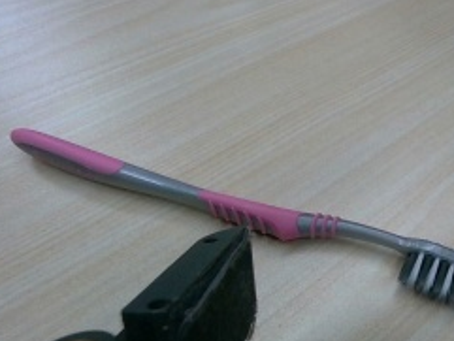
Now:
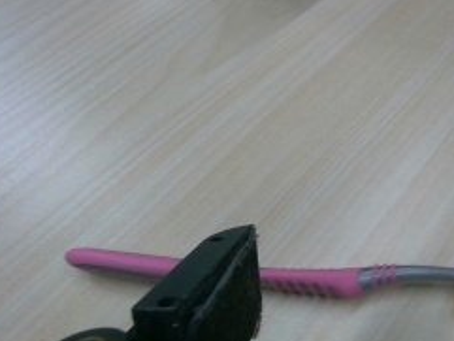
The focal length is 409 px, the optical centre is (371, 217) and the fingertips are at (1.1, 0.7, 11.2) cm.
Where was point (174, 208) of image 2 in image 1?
[140, 119]
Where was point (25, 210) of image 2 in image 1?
out of view
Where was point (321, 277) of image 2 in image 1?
[260, 212]
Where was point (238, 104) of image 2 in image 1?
[234, 43]
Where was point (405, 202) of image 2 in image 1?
[370, 166]
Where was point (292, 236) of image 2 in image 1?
[248, 172]
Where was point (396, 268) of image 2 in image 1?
[338, 221]
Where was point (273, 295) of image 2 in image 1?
[212, 223]
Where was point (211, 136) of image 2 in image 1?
[199, 65]
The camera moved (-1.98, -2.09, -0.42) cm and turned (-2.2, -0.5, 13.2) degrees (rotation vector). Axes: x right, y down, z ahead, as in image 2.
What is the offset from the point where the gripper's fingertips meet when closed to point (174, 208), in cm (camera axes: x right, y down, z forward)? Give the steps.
In image 1: (140, 119)
Lens distortion: small
With the camera's turn undone = (140, 119) rotated by (2.2, 0.5, -13.2) degrees = (125, 158)
Shift in y = 158 - 208 = -50 px
Pixels from centre = 158 - 217 = -59 px
Depth = (focal length * move down - pixels from centre * move ahead) / shift = (409 * (-2.09) - (-59) * (-0.42)) / (-50) = (-854.81 - 24.78) / (-50) = -879.59 / (-50) = 17.6 cm
Right of the camera = (x - centre x) * depth / focal length = (174 - 371) * 17.6 / 409 = -8.5 cm
Down from the camera = (y - centre y) * depth / focal length = (208 - 217) * 17.6 / 409 = -0.4 cm
Offset = (right, down, depth) - fingertips = (-8.5, -0.4, 17.6) - (1.1, 0.7, 11.2) = (-9.6, -1.1, 6.4) cm
Between the fingers? no
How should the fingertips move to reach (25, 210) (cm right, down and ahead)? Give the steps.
In image 1: out of view, so can't triangulate
Estimated depth ≈ 17.9 cm
Right of the camera ≈ -15.3 cm
Down from the camera ≈ -0.3 cm
Offset = (right, down, depth) - fingertips = (-15.3, -0.3, 17.9) - (1.1, 0.7, 11.2) = (-16.4, -1.0, 6.7) cm
Between the fingers? no
